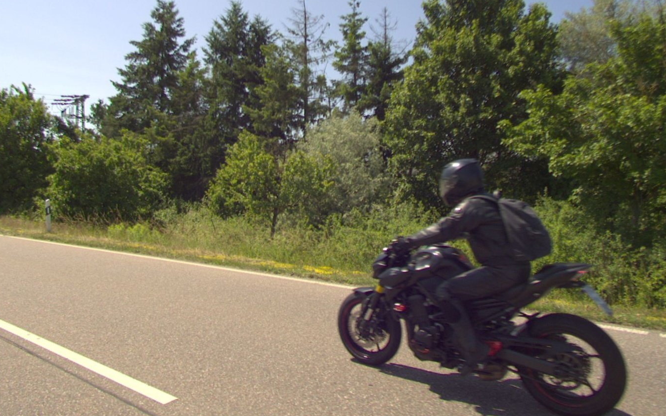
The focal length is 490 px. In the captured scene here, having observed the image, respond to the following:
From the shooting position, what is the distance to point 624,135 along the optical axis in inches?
365

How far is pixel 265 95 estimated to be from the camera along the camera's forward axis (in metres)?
23.2

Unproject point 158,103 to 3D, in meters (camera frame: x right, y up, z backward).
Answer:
(-11.41, 6.70, -31.03)

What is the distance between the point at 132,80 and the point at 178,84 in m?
4.54

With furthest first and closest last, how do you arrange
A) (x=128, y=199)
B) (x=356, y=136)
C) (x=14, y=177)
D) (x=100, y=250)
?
(x=14, y=177) > (x=128, y=199) > (x=356, y=136) > (x=100, y=250)

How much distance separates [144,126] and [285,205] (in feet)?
68.2

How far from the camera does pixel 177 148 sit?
29284mm

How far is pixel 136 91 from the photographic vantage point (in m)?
32.3

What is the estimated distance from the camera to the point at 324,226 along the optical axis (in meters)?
14.0

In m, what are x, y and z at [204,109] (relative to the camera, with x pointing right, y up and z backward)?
(-8.76, 6.52, -32.58)

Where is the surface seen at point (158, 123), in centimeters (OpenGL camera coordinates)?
(-1267, 594, -3444)

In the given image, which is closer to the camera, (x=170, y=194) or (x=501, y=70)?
(x=501, y=70)

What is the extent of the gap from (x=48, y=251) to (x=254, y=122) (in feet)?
60.1

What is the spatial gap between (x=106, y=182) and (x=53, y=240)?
6640mm

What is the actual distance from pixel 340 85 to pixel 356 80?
3.45ft

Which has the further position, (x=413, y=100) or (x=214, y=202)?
(x=214, y=202)

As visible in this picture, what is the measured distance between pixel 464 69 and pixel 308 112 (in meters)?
12.9

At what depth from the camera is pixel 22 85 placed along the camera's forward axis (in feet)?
91.0

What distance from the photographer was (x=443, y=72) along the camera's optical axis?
14885 millimetres

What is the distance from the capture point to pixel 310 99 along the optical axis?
84.6 feet

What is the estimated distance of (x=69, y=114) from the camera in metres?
38.6

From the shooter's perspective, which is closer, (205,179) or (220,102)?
(220,102)

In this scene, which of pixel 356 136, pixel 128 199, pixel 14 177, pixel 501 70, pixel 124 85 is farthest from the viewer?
pixel 124 85
